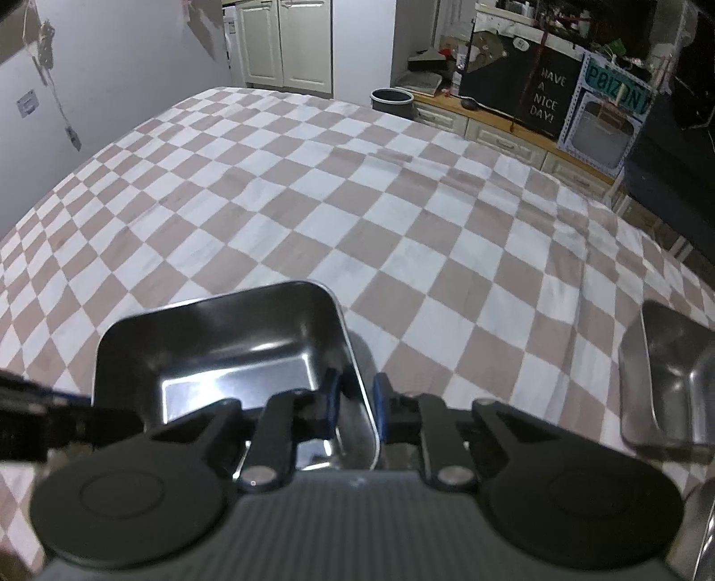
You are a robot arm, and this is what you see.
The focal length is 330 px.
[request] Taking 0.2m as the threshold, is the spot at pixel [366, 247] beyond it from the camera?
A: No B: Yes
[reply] B: Yes
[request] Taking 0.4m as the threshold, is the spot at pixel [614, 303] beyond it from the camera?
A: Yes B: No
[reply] B: No
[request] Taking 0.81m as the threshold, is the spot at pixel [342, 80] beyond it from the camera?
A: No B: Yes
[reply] B: Yes
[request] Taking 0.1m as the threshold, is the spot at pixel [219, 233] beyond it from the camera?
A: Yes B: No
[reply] A: Yes
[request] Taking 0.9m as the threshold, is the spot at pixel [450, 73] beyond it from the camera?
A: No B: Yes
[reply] B: Yes
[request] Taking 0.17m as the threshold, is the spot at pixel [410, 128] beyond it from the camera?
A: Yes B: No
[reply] A: Yes
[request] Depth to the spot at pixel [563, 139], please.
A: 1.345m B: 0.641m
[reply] A: 1.345m
